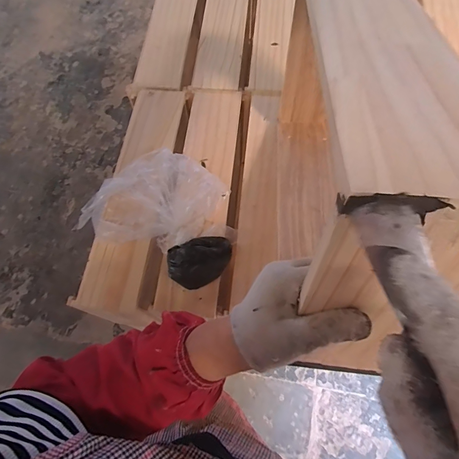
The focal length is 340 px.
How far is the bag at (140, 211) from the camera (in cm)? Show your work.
Endpoints: (99, 187), (231, 257)
Real size ≈ 24.4 cm
Apparent size = √((231 − 99)² + (257 − 187)²) = 149 px
Depth = focal length × real size / apparent size = 340 × 24.4 / 149 = 55.7 cm
